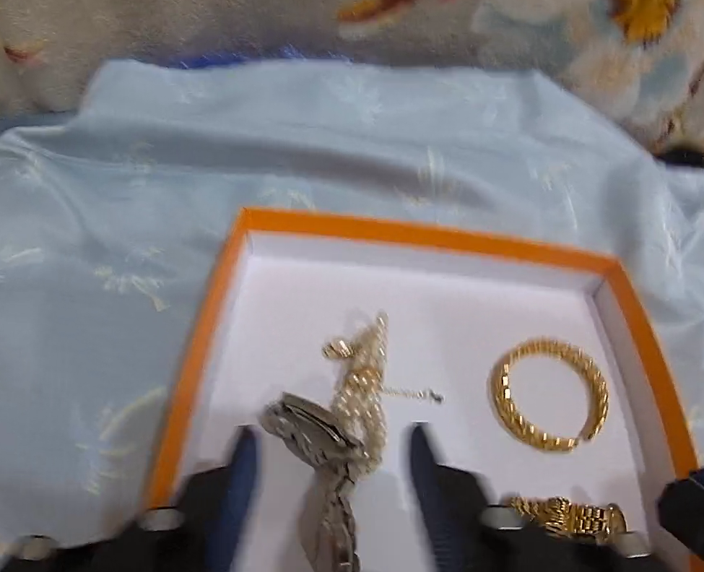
How far back from the lens is the spot at (159, 570)?
[A] 6 cm [B] 11 cm
[A] 6 cm
Estimate the camera's range to the spot at (507, 178).
[A] 12 cm [B] 24 cm
[B] 24 cm
Camera distance of the spot at (92, 126)?
[A] 11 cm [B] 23 cm
[B] 23 cm
please estimate depth for the spot at (425, 145)
[A] 14 cm [B] 24 cm
[B] 24 cm
